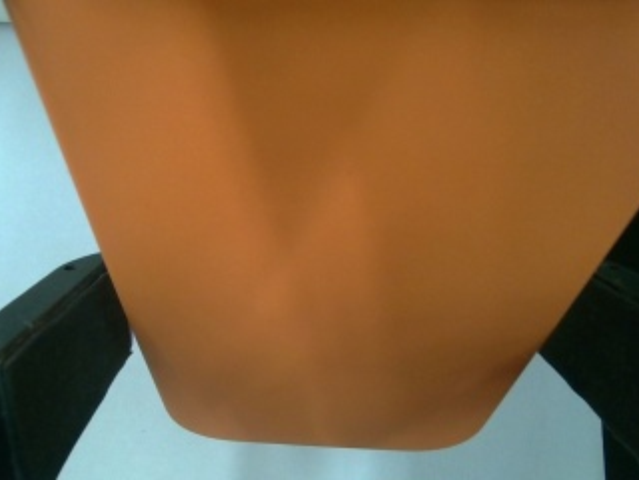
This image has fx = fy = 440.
Comparing point (6, 89) and point (638, 313), the smaller distance from the camera belongs to point (638, 313).
Relative to the camera, point (606, 199) sits at a depth of 5.7 cm.
The camera is separated from point (456, 265) by 6.5 cm.
A straight line from point (52, 357) to point (606, 199) would be 7.9 cm long.
